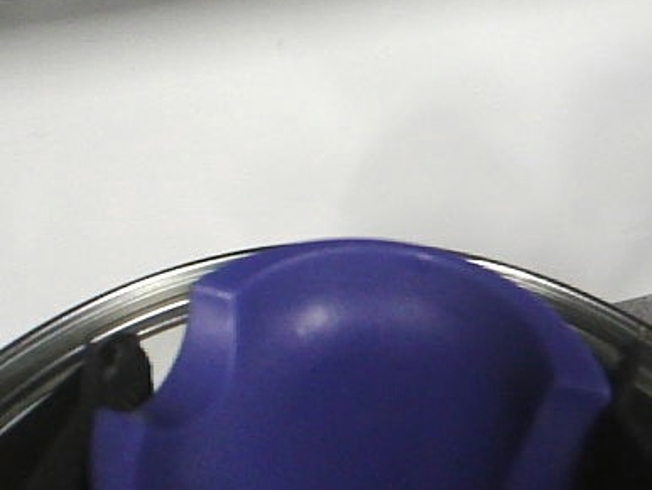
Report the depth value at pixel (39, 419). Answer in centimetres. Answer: It's 9 centimetres away.
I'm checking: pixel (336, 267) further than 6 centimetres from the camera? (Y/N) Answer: Y
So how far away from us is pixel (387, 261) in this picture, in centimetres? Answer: Approximately 11 centimetres.
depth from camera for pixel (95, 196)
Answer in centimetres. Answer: Approximately 45 centimetres.
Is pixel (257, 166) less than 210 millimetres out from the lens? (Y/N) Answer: N
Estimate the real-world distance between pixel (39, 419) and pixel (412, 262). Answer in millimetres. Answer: That's roughly 51 millimetres.
